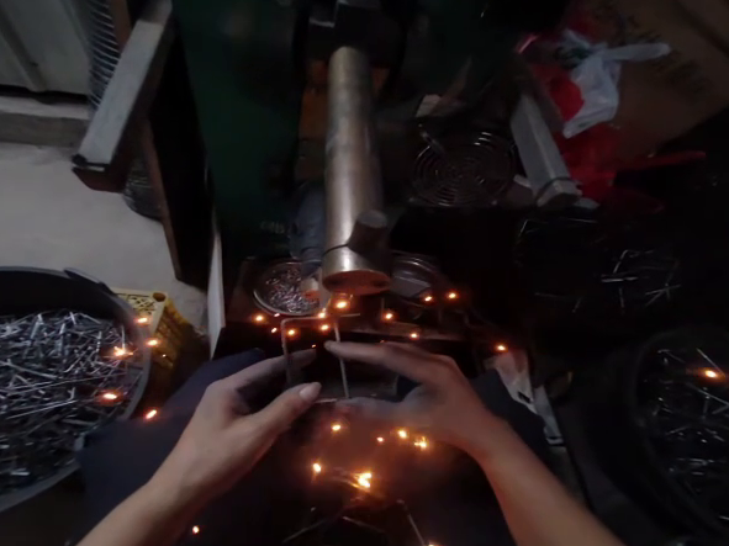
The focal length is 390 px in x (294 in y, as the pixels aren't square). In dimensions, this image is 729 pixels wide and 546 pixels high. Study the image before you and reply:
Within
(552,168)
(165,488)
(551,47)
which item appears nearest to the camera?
(165,488)

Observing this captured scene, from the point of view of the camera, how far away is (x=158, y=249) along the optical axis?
1067mm

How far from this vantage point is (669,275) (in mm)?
694

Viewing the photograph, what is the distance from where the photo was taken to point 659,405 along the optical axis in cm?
56.6

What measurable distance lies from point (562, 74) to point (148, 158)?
0.614 meters

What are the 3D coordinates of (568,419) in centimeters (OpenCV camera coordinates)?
(34.8, 33.2, 66.5)

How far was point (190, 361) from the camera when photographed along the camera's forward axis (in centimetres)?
93.9

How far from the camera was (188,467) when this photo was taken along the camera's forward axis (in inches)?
9.34

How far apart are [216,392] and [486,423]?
0.676ft

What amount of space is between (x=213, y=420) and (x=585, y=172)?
0.853 metres

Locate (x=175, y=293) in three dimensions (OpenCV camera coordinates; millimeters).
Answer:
(-518, 76, 1043)

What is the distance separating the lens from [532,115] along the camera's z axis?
0.380 metres

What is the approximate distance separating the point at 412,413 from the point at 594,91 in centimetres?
62.2

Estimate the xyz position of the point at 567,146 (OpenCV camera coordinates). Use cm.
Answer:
(38.2, -31.6, 74.4)

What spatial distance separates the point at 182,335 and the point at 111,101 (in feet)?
2.487

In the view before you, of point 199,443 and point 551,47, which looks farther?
point 551,47

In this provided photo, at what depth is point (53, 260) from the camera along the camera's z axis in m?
0.978

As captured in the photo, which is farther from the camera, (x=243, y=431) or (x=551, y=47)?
(x=551, y=47)

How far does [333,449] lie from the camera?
0.414 m

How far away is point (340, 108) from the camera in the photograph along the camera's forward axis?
297 millimetres

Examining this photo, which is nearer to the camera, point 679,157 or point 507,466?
point 507,466

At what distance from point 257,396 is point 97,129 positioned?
0.298 metres

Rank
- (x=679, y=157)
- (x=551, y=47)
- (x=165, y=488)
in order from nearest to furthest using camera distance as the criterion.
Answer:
(x=165, y=488) < (x=551, y=47) < (x=679, y=157)
